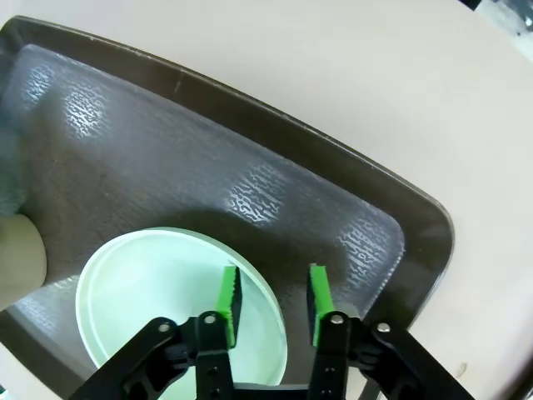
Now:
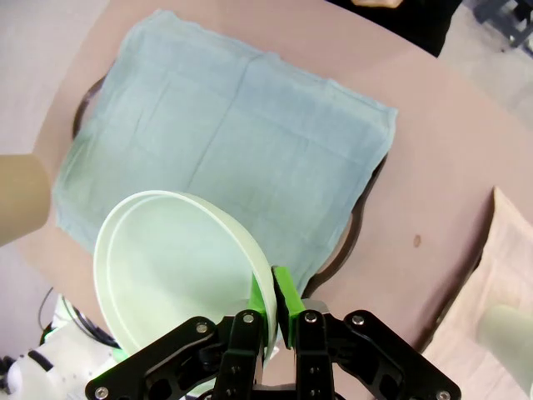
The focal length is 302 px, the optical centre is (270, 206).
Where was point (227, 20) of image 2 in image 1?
out of view
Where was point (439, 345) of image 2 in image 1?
out of view
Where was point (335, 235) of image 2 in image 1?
hidden
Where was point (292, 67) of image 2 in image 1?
[258, 56]
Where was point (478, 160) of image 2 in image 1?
out of view
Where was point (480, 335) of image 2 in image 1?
out of view
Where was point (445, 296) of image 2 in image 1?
out of view
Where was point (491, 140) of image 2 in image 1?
out of view
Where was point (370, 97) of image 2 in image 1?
[417, 122]
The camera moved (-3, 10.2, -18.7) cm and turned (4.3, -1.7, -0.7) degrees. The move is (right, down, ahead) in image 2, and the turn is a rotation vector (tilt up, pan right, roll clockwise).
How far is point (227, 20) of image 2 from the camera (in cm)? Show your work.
Same point in image 1: out of view, so can't triangulate
Depth by eye ≈ 37.3 cm
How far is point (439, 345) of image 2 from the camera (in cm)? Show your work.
Same point in image 1: out of view, so can't triangulate
Depth by eye ≈ 33.9 cm
